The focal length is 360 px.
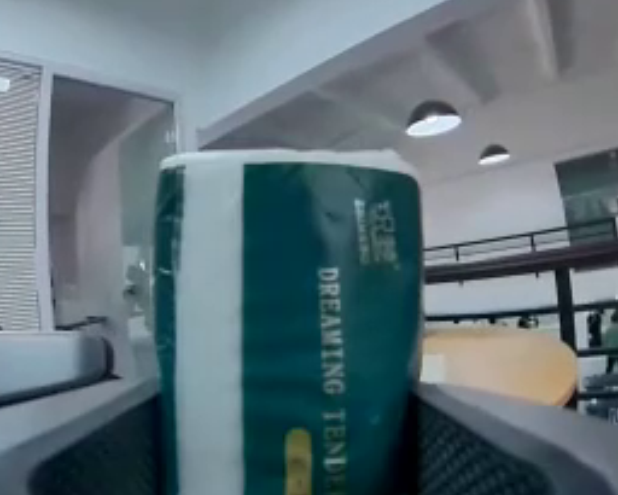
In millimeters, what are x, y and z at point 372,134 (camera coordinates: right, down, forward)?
(1215, -2100, 6522)

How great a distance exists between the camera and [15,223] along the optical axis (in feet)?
4.76

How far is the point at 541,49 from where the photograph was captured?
415.7cm

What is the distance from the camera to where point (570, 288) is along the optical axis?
121.4 centimetres

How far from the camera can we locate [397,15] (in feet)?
4.72

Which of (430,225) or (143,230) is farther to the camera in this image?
(430,225)

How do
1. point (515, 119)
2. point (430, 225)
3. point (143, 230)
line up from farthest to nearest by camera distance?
point (430, 225) → point (515, 119) → point (143, 230)

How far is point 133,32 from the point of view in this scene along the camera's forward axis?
2011 mm

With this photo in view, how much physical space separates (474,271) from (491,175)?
5.40 meters

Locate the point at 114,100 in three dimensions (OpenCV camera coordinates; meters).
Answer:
(-1.272, -0.947, 2.055)

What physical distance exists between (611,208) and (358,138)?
4522 millimetres

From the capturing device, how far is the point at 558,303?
4.080 ft

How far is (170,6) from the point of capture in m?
2.21

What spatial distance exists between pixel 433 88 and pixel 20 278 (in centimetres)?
552.2

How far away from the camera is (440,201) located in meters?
6.61

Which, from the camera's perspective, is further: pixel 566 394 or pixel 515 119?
pixel 515 119

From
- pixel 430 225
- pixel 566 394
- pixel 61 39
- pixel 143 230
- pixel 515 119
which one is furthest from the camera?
pixel 430 225

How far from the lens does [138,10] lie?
2.03m

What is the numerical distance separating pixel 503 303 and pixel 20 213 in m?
6.47

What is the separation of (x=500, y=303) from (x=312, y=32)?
562.0 cm

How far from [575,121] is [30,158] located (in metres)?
6.89

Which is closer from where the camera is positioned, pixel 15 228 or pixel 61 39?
pixel 15 228

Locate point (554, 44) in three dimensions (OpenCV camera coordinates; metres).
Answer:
(3.435, -2.673, 4.040)
